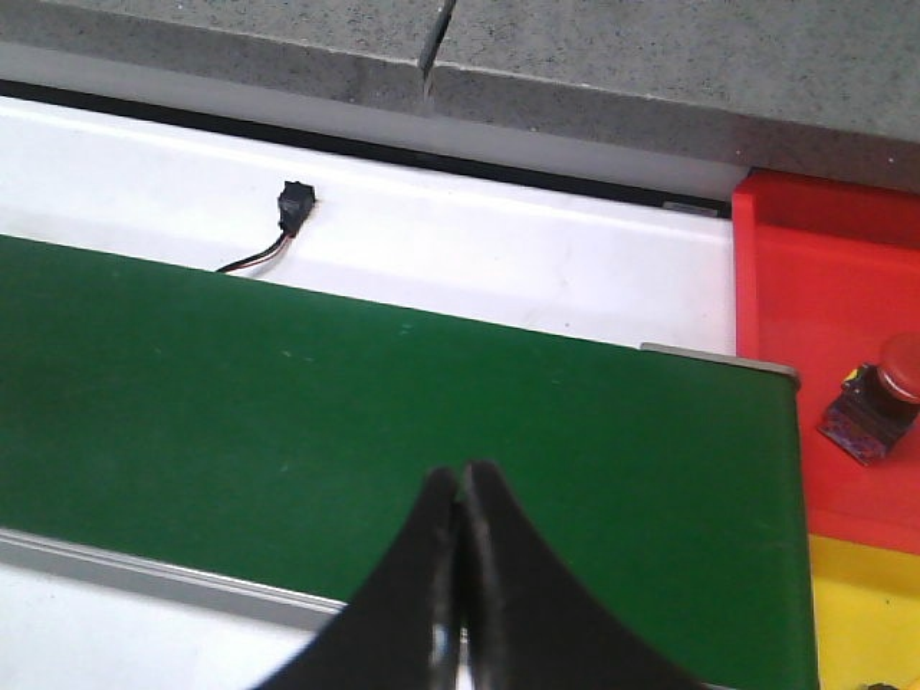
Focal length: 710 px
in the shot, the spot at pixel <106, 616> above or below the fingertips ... Below.
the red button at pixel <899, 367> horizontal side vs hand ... Right.
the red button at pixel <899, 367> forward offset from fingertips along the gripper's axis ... 0.221 meters.
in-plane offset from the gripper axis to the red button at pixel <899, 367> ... Right by 0.210 meters / down by 0.068 meters.
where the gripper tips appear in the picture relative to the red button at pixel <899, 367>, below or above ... Below.
